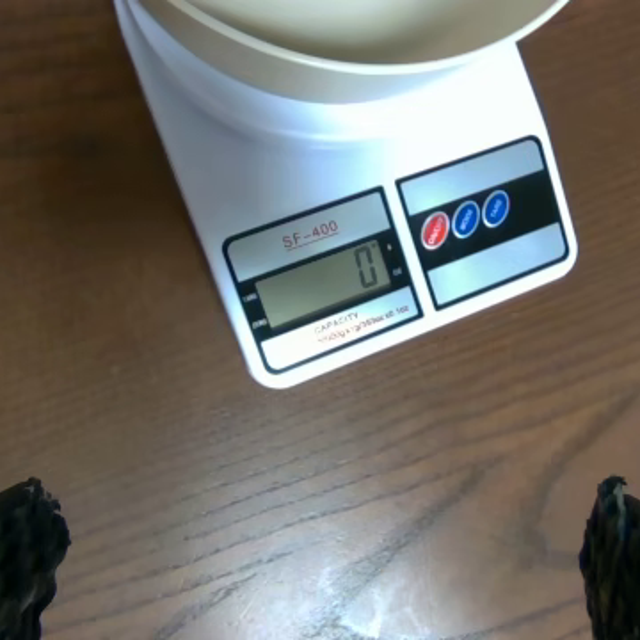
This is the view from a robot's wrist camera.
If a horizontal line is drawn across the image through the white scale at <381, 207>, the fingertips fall below it.
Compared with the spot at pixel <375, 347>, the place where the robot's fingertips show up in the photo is lower.
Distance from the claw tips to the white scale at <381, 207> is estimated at 15.6 cm.
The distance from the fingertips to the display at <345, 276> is 14.1 cm.
